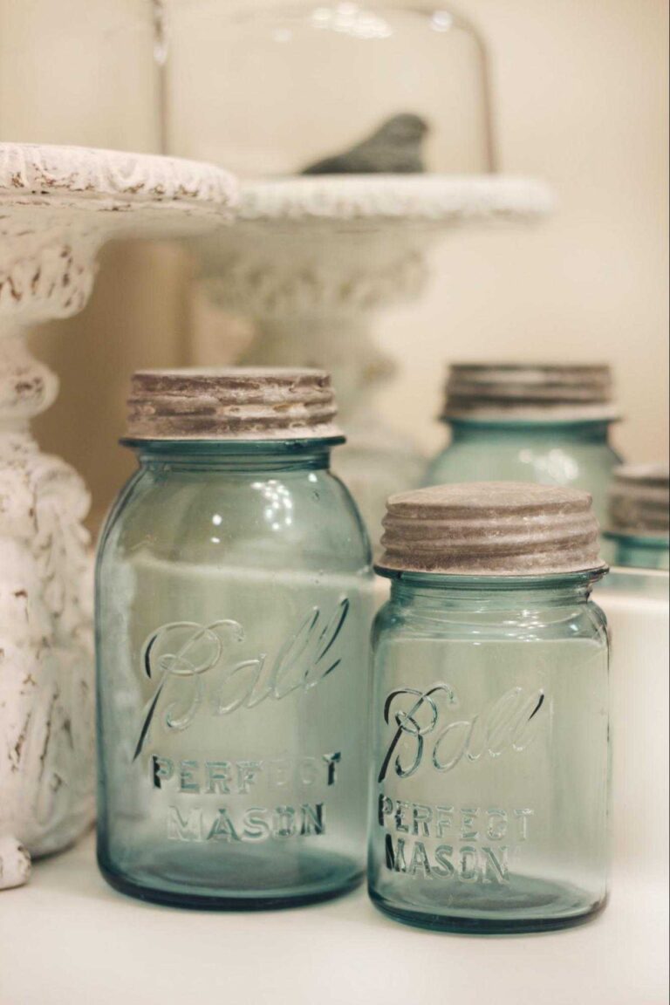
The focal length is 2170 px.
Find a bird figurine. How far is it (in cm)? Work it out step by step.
Position in the image: (382, 151)
Edges: (304, 174), (428, 132)
Size in pixels = √((428 - 304)² + (174 - 132)²) = 131 px
Physical size ≈ 5.9 cm
Depth = focal length · physical size / size in pixels = 2170 · 5.9 / 131 = 97.7 cm
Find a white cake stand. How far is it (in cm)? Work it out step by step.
Position in the image: (349, 280)
Edges: (372, 534), (382, 175)
Size in pixels = √((382 - 372)² + (534 - 175)²) = 359 px
Physical size ≈ 16.8 cm
Depth = focal length · physical size / size in pixels = 2170 · 16.8 / 359 = 101.5 cm
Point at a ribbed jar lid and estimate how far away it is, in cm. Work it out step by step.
Position in the image: (490, 529)
Edges: (384, 534), (598, 529)
Size in pixels = √((598 - 384)² + (534 - 529)²) = 214 px
Physical size ≈ 7.6 cm
Depth = focal length · physical size / size in pixels = 2170 · 7.6 / 214 = 77.1 cm
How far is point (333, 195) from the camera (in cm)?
92.7
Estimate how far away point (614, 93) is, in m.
1.113
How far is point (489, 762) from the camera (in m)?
0.793
